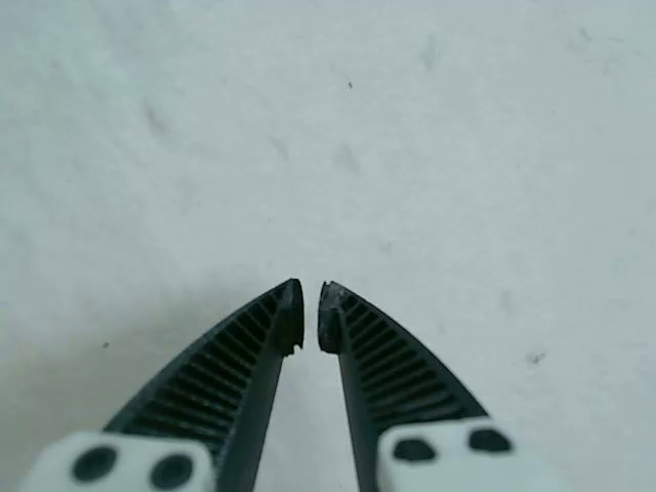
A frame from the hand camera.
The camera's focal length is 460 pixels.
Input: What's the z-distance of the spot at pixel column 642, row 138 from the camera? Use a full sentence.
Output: Along the camera's viewing axis, the spot at pixel column 642, row 138 is 0.191 m out.
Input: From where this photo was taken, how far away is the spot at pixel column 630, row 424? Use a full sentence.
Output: In this image, the depth of the spot at pixel column 630, row 424 is roughly 0.169 m.
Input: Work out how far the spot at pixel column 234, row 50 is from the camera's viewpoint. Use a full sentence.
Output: The z-distance from the camera to the spot at pixel column 234, row 50 is 0.159 m.
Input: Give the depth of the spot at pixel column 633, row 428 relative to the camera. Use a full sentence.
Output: The spot at pixel column 633, row 428 lies at roughly 0.169 m from the camera.
